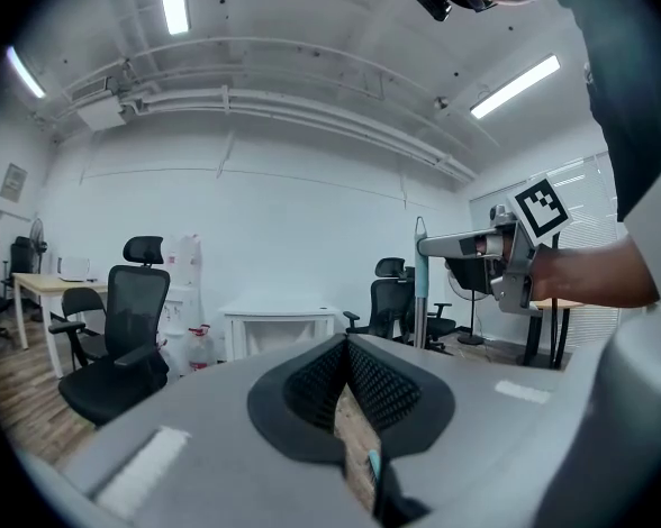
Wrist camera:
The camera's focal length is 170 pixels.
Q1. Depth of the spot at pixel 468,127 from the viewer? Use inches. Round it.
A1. It's roughly 73 in from the lens.

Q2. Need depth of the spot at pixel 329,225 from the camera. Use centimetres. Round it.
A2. Somewhere near 184 cm.

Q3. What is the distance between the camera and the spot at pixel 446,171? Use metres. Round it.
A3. It's 2.04 m away.

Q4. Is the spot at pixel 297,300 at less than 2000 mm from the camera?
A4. yes

